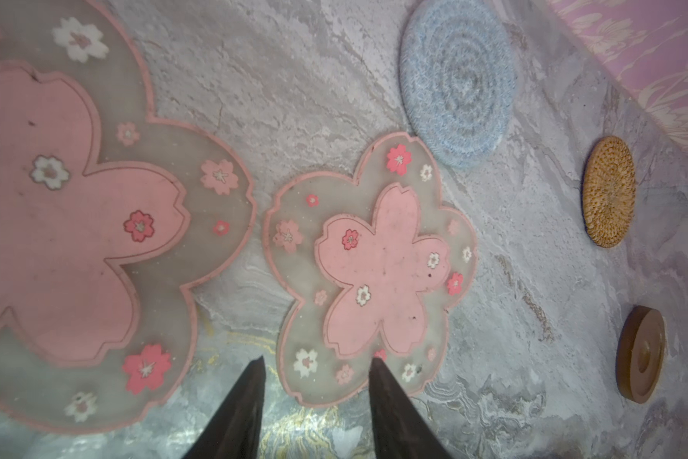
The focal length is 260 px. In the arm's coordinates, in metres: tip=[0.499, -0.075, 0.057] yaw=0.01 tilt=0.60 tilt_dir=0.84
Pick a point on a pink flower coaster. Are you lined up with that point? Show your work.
Pink flower coaster: at (367, 256)
Going straight down, the gripper lands at: (281, 329)
Error right in the picture ~ 0.051 m
Error up in the picture ~ 0.031 m
Picture right, in the arm's axes = (cos(yaw), sin(yaw)) = (cos(0.01), sin(0.01)) = (1.000, 0.010)
Picture up, in the arm's axes = (-sin(yaw), cos(yaw)) = (-0.010, 1.000)
Move = error right * picture right + error up * picture up = 0.051 * (1.000, 0.010) + 0.031 * (-0.010, 1.000) = (0.051, 0.032) m
Target = tip + move = (0.499, -0.075) + (0.051, 0.032) = (0.550, -0.043) m
Length of the move = sqrt(0.051**2 + 0.032**2) = 0.060 m
Lined up (within 0.02 m)? 0.060 >= 0.02, so no
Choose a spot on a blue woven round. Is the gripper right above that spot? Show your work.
Blue woven round: at (456, 71)
Going straight down, the gripper lands at: (281, 329)
Error right in the picture ~ 0.113 m
Error up in the picture ~ 0.140 m
Picture right, in the arm's axes = (cos(yaw), sin(yaw)) = (cos(0.01), sin(0.01)) = (1.000, 0.010)
Picture up, in the arm's axes = (-sin(yaw), cos(yaw)) = (-0.010, 1.000)
Move = error right * picture right + error up * picture up = 0.113 * (1.000, 0.010) + 0.140 * (-0.010, 1.000) = (0.112, 0.141) m
Target = tip + move = (0.499, -0.075) + (0.112, 0.141) = (0.611, 0.066) m
Length of the move = sqrt(0.112**2 + 0.141**2) = 0.180 m
Lined up (within 0.02 m)? 0.180 >= 0.02, so no
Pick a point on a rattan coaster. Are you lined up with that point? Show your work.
Rattan coaster: at (610, 168)
Going straight down, the gripper lands at: (281, 329)
Error right in the picture ~ 0.343 m
Error up in the picture ~ 0.099 m
Picture right, in the arm's axes = (cos(yaw), sin(yaw)) = (cos(0.01), sin(0.01)) = (1.000, 0.010)
Picture up, in the arm's axes = (-sin(yaw), cos(yaw)) = (-0.010, 1.000)
Move = error right * picture right + error up * picture up = 0.343 * (1.000, 0.010) + 0.099 * (-0.010, 1.000) = (0.342, 0.102) m
Target = tip + move = (0.499, -0.075) + (0.342, 0.102) = (0.841, 0.027) m
Length of the move = sqrt(0.342**2 + 0.102**2) = 0.357 m
Lined up (within 0.02 m)? 0.357 >= 0.02, so no
